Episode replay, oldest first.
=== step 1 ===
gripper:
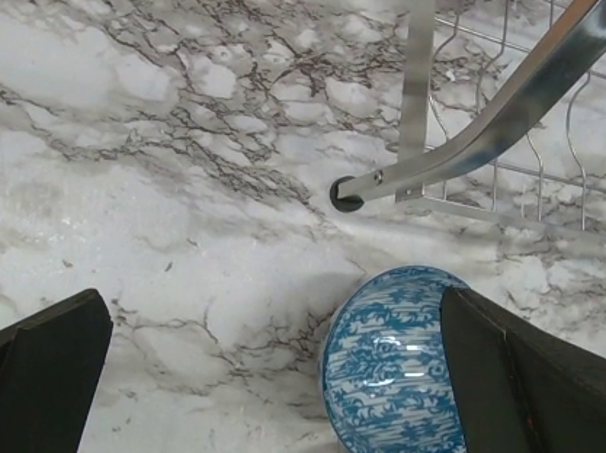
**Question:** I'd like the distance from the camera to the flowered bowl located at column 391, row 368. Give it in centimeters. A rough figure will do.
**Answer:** I'd say 37 cm.

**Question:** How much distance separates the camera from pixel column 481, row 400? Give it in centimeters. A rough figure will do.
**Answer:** It's about 11 cm away.

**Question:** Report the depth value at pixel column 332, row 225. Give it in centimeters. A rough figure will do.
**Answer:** Estimated at 37 cm.

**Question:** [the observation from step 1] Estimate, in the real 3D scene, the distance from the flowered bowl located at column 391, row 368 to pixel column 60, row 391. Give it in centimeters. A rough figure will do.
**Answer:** Roughly 28 cm in a straight line.

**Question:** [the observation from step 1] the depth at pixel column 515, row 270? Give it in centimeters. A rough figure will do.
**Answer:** 42 cm or so.

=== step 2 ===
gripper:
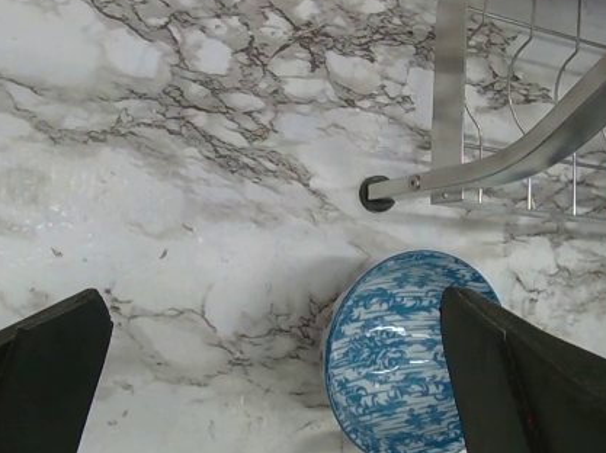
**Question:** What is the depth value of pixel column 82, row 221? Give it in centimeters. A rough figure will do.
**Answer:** It's about 30 cm away.

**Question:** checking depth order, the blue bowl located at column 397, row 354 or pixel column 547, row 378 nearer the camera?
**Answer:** Pixel column 547, row 378 is closer.

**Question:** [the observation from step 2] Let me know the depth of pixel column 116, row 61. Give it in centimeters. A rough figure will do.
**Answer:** Around 31 cm.

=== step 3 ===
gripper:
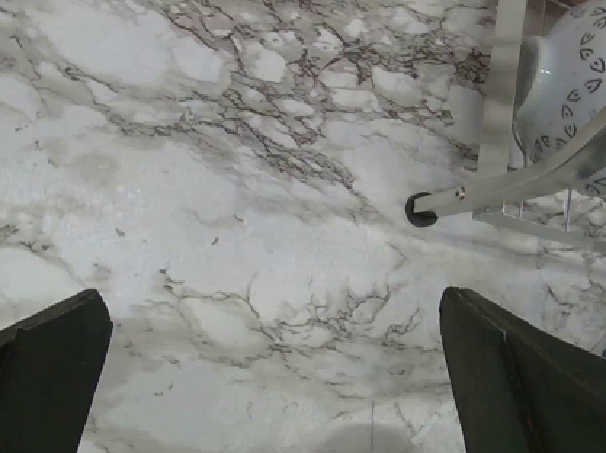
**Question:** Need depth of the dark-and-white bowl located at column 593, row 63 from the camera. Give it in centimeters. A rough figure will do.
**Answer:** The camera is 29 cm from the dark-and-white bowl located at column 593, row 63.

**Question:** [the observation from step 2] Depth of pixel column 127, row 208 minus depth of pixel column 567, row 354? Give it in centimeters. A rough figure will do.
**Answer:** It's 22 cm deeper.

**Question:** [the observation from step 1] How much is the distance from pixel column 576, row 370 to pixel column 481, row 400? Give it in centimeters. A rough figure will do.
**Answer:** ~3 cm

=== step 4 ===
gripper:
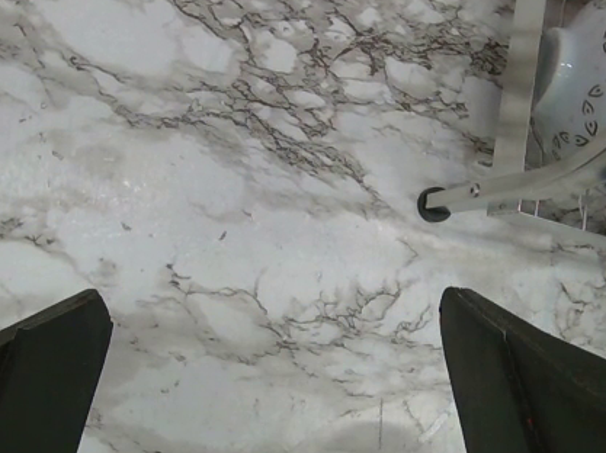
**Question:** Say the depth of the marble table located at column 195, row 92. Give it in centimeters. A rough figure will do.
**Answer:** Close to 34 cm.

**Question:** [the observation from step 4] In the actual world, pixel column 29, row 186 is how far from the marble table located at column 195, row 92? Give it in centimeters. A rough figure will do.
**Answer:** It's about 11 cm.

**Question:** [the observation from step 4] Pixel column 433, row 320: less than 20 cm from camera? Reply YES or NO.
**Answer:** NO.

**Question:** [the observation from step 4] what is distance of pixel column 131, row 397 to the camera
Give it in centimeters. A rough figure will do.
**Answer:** The camera is 32 cm from pixel column 131, row 397.

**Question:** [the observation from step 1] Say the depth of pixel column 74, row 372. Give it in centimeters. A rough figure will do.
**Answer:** 13 cm or so.

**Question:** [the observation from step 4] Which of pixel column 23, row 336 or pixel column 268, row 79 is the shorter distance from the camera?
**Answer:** Pixel column 23, row 336 is the nearer one.

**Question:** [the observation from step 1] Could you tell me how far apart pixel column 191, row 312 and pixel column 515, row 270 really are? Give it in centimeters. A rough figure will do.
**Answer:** 24 cm

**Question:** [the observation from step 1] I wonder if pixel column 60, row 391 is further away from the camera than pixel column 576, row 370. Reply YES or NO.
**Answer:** YES.

